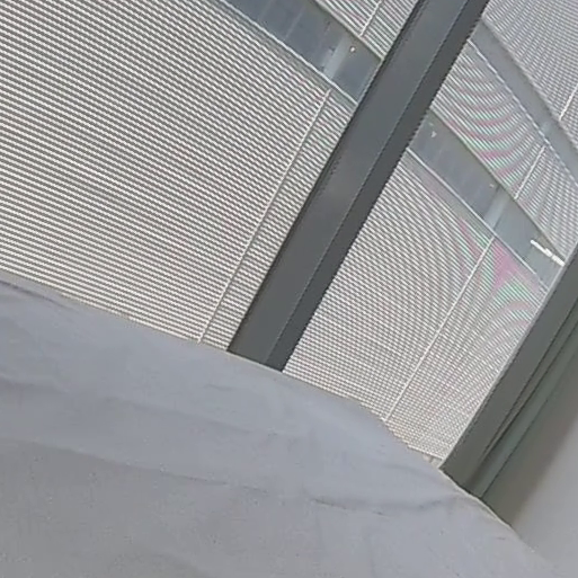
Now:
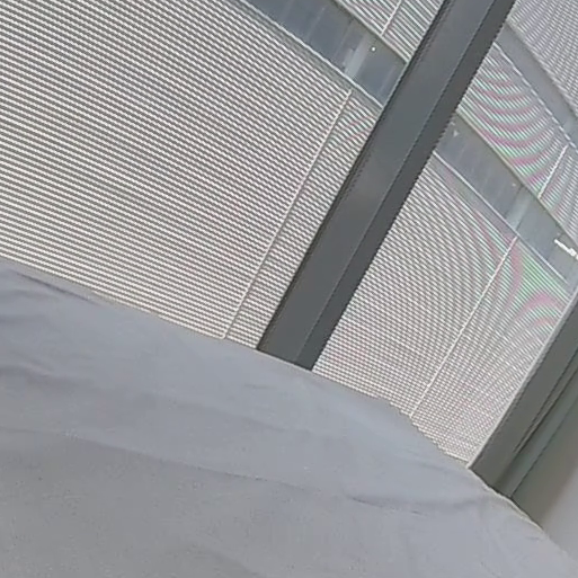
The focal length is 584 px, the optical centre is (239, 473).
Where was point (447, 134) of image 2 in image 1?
[422, 134]
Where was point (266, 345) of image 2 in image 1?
[236, 346]
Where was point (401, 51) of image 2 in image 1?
[378, 50]
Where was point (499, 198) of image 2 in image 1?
[476, 198]
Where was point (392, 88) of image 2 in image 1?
[366, 88]
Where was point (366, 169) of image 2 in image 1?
[337, 171]
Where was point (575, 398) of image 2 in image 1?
[546, 398]
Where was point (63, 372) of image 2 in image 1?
[25, 376]
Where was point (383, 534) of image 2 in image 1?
[345, 536]
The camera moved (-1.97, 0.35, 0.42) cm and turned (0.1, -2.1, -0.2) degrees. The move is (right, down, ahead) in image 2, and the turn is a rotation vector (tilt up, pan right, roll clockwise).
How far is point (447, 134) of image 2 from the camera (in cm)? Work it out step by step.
In image 1: (422, 134)
Lens distortion: too large to triangulate
Estimated depth: about 134.4 cm
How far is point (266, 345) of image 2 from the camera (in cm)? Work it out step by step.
In image 1: (236, 346)
Lens distortion: small
Without the rotation = (236, 346) rotated by (-0.1, 2.1, 0.2) degrees = (258, 347)
Parallax in x = 258 - 266 = -8 px, too small to triangulate
Estimated depth: about 154.3 cm
